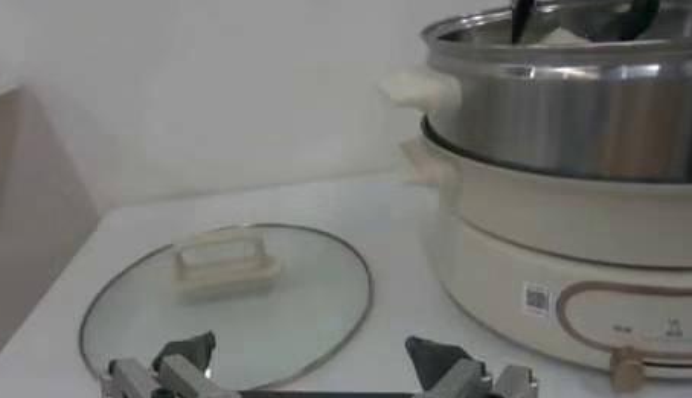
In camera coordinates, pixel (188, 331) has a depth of 42.9 cm.
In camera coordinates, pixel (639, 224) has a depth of 29.6 cm.
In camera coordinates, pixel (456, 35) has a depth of 45.3 cm.
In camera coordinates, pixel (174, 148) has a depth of 69.5 cm.
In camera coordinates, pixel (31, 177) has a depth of 69.1 cm.
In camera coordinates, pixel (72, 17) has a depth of 61.0 cm.
